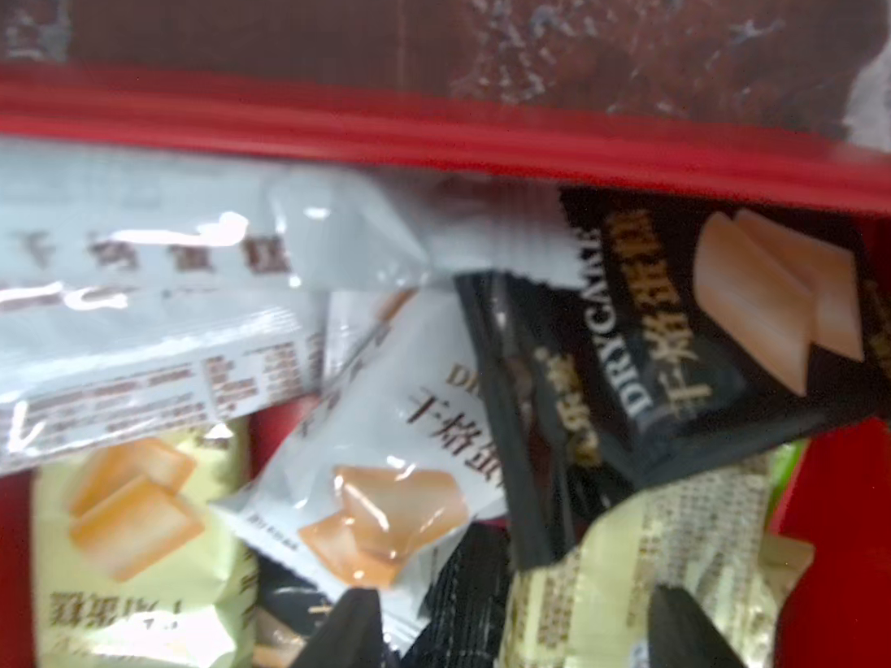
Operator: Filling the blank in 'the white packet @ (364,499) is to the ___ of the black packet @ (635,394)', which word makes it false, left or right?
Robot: right
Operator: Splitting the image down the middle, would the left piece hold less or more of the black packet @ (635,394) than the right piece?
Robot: less
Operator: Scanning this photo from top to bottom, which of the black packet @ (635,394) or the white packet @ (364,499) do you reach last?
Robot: the white packet
